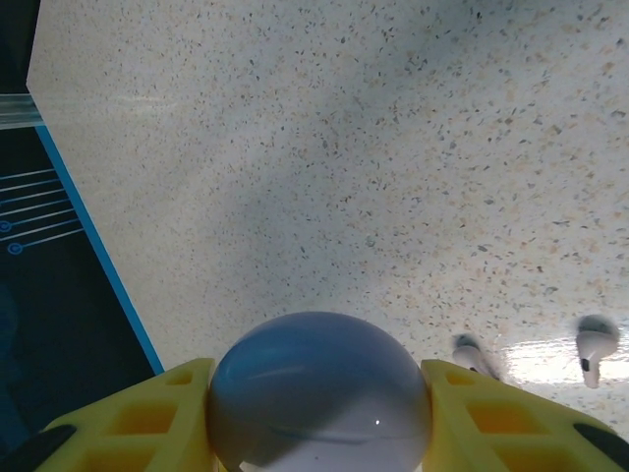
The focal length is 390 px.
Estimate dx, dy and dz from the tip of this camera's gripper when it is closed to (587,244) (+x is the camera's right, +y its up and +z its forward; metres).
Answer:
(0.125, 0.033, 0.084)

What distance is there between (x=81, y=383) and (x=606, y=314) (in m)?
0.654

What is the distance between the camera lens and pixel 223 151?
0.327m

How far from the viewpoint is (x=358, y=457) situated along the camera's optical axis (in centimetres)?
7.6

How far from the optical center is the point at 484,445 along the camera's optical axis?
0.057 metres

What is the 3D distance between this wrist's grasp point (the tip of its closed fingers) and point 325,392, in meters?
0.020

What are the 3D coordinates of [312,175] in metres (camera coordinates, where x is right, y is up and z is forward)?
(-0.003, 0.045, 0.272)

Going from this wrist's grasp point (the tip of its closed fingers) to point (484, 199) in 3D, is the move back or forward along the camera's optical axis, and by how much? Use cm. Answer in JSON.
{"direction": "forward", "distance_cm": 10.8}

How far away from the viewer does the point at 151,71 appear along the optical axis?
0.357m

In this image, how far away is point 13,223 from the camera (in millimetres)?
578

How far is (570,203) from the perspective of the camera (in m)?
0.177

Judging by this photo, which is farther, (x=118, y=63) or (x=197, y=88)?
(x=118, y=63)

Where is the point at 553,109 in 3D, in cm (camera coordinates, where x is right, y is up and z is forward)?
(10.6, 5.8, 17.0)

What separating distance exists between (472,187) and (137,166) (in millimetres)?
370

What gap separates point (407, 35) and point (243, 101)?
138 mm

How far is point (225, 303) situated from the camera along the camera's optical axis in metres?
0.402

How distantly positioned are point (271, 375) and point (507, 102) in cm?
17.1

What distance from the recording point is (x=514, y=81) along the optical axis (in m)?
0.176

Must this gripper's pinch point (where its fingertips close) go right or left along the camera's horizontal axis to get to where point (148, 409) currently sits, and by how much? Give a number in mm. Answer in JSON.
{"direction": "left", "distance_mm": 32}

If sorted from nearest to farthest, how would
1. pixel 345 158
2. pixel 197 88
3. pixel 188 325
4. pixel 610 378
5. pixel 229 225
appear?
1. pixel 610 378
2. pixel 345 158
3. pixel 197 88
4. pixel 229 225
5. pixel 188 325

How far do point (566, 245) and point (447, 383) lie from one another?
5.64 inches

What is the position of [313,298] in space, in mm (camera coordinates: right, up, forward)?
(-2, -47, 312)

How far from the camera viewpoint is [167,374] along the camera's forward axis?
0.082 metres

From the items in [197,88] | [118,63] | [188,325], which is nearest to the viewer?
[197,88]

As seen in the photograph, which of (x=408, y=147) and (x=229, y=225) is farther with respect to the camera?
(x=229, y=225)

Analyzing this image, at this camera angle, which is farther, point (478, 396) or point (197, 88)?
point (197, 88)

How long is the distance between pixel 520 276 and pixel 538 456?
0.164 meters
